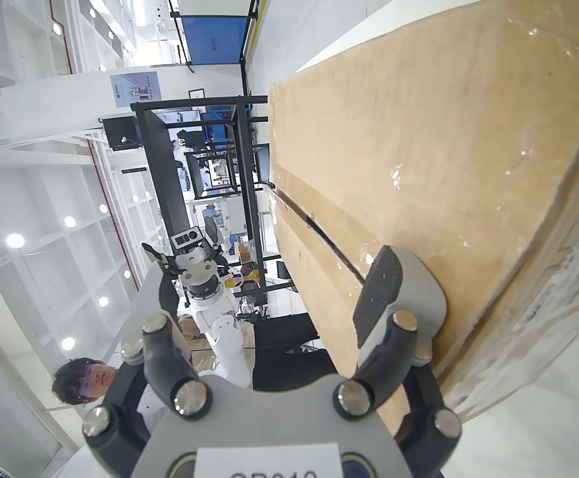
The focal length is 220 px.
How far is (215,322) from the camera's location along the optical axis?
0.484 metres

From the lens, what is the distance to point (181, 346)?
70mm

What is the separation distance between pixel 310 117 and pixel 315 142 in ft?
0.065

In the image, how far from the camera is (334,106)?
5.22 inches

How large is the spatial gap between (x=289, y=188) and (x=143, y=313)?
0.183m

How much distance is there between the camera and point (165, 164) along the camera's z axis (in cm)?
83.6

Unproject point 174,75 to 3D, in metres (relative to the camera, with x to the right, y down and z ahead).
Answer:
(-1.488, -2.186, 2.905)

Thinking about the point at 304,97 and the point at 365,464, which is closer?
the point at 365,464

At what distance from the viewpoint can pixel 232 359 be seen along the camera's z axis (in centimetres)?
51.4

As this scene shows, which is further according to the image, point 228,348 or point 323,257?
point 228,348

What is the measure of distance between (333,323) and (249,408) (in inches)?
5.49

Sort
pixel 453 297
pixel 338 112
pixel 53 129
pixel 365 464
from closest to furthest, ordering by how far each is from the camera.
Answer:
pixel 365 464
pixel 453 297
pixel 338 112
pixel 53 129

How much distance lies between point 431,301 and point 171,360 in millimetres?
83

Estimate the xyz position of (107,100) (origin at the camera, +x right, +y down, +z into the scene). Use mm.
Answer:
(-2345, -1800, 2780)

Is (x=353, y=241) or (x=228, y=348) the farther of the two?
(x=228, y=348)

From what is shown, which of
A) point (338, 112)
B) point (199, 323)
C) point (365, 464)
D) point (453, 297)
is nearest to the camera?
point (365, 464)

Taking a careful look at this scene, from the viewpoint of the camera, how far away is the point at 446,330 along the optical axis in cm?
8.2

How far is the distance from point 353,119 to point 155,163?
31.41 inches

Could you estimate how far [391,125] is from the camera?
0.339ft

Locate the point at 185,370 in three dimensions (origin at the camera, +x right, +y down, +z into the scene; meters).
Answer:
(-0.027, 0.039, 0.061)

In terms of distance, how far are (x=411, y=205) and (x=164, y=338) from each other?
0.372 ft

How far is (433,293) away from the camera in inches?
2.86

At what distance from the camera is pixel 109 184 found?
4.472 meters
